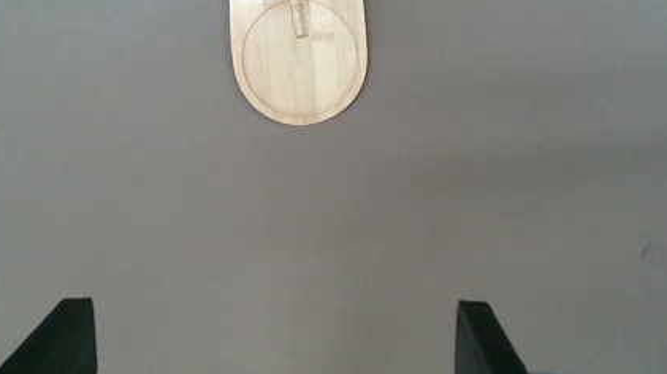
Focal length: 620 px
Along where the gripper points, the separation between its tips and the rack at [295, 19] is 299 mm.
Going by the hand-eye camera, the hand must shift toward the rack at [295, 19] up.
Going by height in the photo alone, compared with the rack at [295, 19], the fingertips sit lower.
